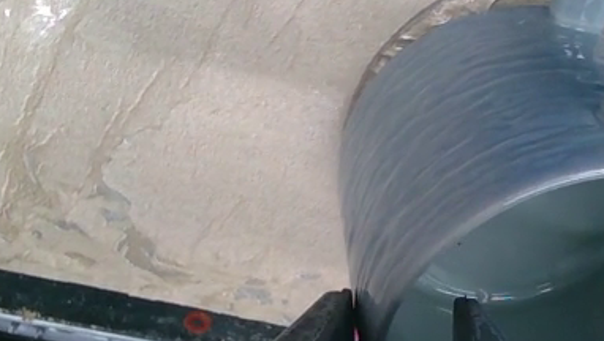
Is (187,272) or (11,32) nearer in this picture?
(11,32)

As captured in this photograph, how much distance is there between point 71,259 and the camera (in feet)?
0.78

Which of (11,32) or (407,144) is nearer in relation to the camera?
(407,144)

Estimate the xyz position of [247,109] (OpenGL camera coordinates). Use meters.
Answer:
(-0.015, 0.018, -0.207)

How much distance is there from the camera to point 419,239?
4.84 inches

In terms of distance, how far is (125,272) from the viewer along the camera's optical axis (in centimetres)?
23.8

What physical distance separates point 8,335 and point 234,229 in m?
0.10

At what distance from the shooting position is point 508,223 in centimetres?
20.0

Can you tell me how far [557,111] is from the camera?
12.5cm

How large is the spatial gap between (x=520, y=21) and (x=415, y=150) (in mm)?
53

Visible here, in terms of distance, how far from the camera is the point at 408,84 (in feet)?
0.54

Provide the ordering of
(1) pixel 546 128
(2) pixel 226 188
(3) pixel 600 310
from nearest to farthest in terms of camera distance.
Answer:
1. (1) pixel 546 128
2. (3) pixel 600 310
3. (2) pixel 226 188

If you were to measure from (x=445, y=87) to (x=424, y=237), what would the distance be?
42 mm

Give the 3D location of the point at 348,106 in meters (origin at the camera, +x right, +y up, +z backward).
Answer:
(0.014, 0.019, -0.203)

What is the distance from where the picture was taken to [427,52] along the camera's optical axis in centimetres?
16.8

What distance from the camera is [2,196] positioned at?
0.745 ft

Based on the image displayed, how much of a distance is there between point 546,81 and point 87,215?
0.15 m

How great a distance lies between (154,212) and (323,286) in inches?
2.36

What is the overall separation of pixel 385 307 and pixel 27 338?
0.585 ft

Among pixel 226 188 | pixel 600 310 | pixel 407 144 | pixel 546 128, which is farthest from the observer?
pixel 226 188

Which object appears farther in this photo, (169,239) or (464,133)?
(169,239)

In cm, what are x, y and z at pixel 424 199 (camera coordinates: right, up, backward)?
(2.4, -0.6, -12.8)

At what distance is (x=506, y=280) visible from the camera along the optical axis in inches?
8.28
